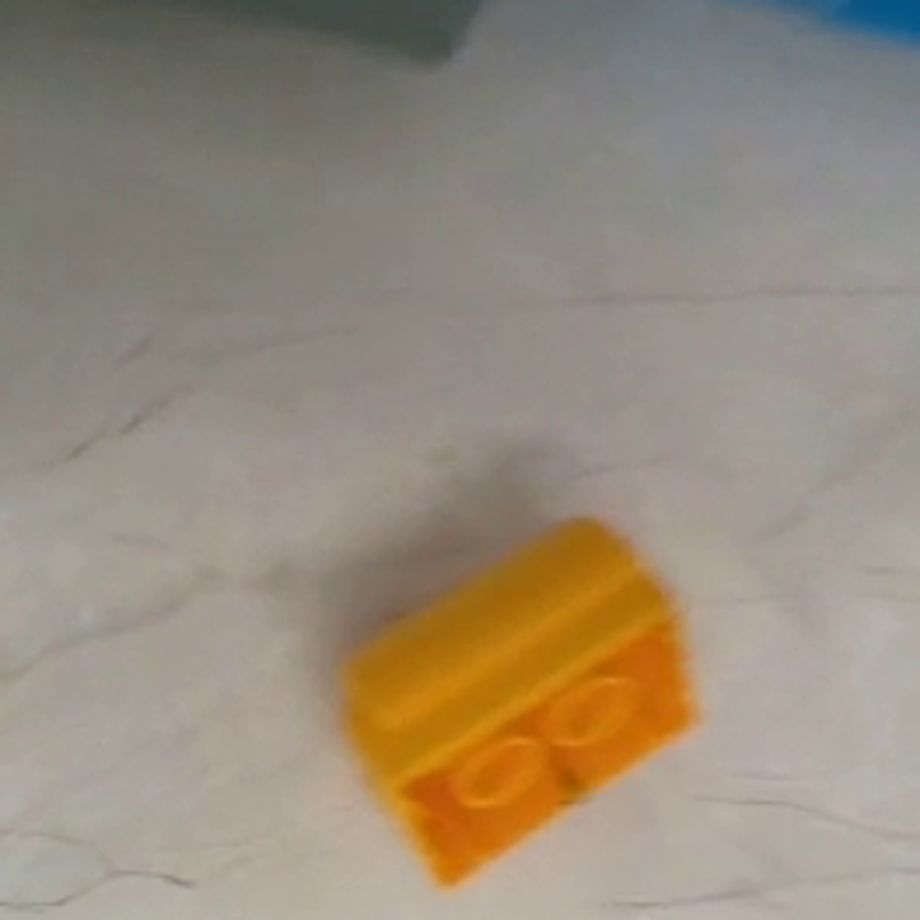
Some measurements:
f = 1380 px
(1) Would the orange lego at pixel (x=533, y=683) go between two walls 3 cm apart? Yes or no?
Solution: No.
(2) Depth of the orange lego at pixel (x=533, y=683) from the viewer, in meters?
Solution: 0.186
